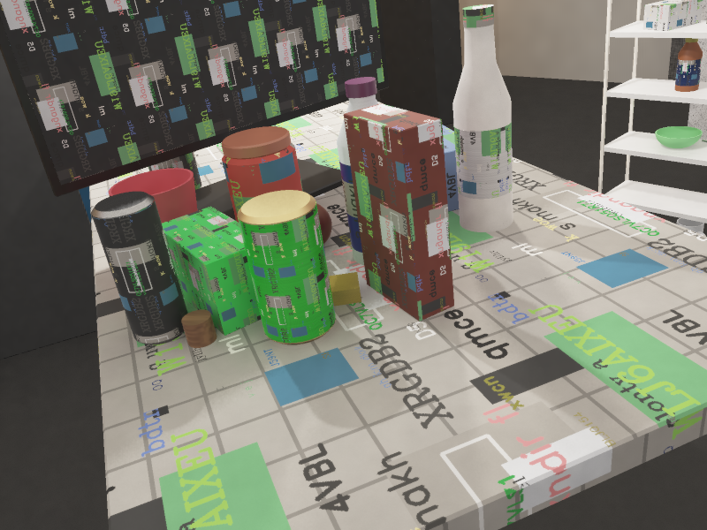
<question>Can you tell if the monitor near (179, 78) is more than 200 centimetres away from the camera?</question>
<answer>No</answer>
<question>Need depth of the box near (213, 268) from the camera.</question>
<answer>Approximately 55.3 centimetres</answer>
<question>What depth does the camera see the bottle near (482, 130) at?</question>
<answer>Approximately 65.0 centimetres</answer>
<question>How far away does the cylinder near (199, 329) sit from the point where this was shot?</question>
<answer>Approximately 56.1 centimetres</answer>
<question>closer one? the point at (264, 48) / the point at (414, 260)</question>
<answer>The point at (414, 260)</answer>
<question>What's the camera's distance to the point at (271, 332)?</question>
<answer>Approximately 55.2 centimetres</answer>
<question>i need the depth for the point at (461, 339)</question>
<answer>Approximately 52.8 centimetres</answer>
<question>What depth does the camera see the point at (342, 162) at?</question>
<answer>Approximately 62.8 centimetres</answer>
